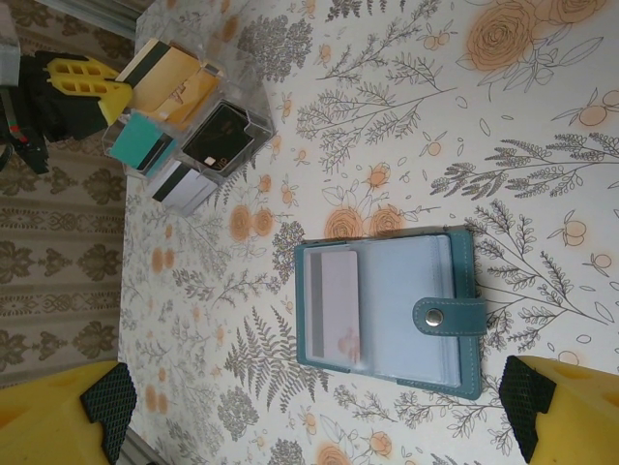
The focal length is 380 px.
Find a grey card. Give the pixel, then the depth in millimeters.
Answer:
(334, 303), 302 millimeters

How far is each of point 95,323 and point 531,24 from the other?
0.762m

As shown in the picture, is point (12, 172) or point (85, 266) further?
point (85, 266)

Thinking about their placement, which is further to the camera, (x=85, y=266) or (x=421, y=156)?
(x=85, y=266)

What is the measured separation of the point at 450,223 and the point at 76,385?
0.225 meters

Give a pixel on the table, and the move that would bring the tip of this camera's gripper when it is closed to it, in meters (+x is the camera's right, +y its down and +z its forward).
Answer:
[503,145], offset (0.115, -0.088, 0.135)

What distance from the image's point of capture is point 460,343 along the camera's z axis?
233mm

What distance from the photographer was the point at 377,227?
0.949 ft

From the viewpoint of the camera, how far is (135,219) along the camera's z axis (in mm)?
630

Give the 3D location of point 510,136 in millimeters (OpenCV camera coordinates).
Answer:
(119, -58, 226)

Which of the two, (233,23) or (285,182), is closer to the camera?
(285,182)

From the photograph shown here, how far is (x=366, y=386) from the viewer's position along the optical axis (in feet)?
0.948

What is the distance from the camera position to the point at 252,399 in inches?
15.11

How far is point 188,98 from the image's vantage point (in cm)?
38.0

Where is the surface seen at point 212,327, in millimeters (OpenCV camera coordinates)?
(-118, 113, 444)

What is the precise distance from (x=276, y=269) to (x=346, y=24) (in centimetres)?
22.9

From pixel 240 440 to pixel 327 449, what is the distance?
12.8cm

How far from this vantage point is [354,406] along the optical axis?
29.5 centimetres

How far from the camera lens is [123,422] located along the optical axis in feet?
0.294
